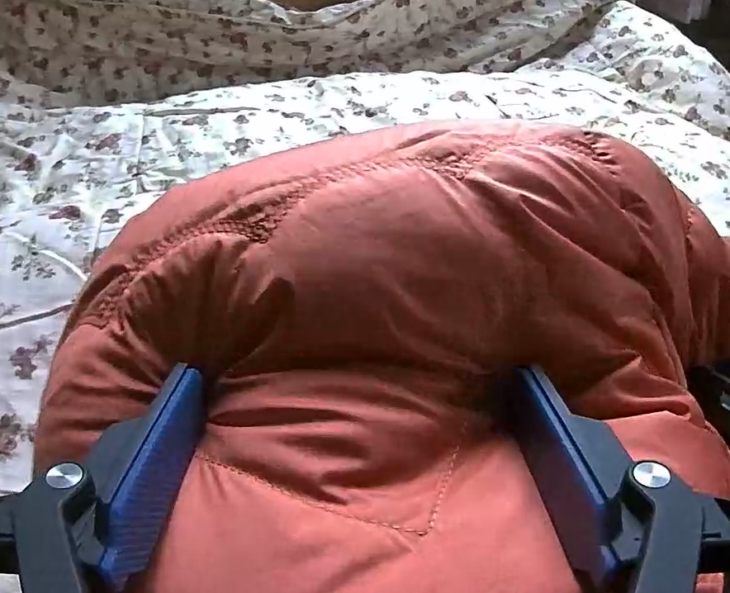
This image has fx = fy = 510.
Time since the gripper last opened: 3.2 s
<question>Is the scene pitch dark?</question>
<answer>No, it's well lit</answer>
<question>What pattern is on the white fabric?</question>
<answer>Small flowers</answer>
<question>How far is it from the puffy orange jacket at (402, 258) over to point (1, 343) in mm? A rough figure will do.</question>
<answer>237 millimeters</answer>
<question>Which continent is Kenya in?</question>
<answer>Africa</answer>
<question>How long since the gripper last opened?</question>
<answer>3.2 s</answer>
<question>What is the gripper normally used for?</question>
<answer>It is used to grasp and hold objects.</answer>
